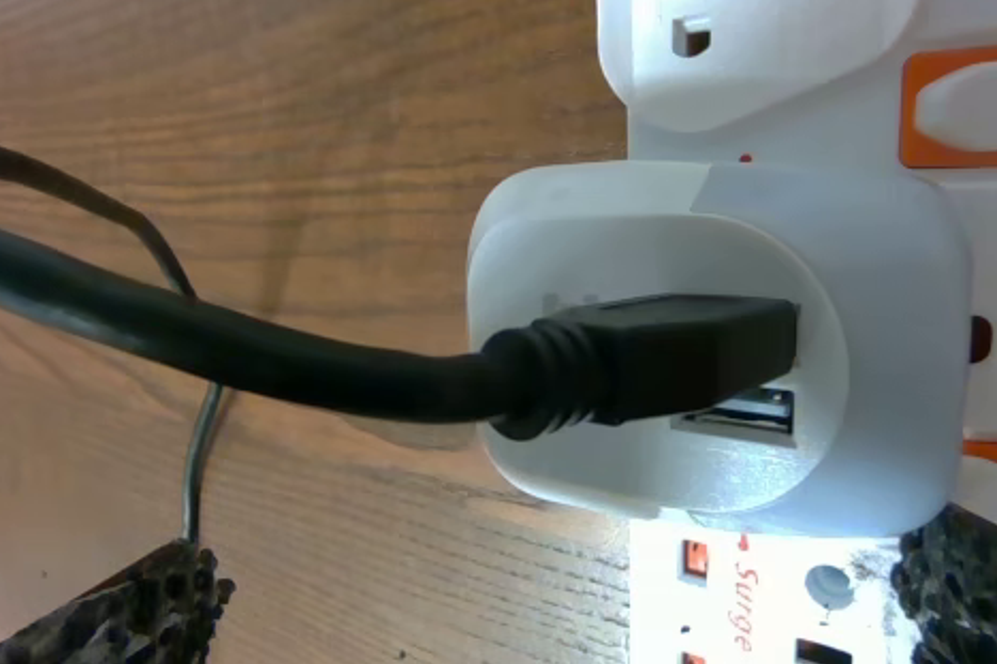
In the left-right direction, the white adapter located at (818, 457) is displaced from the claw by 0.032m right.
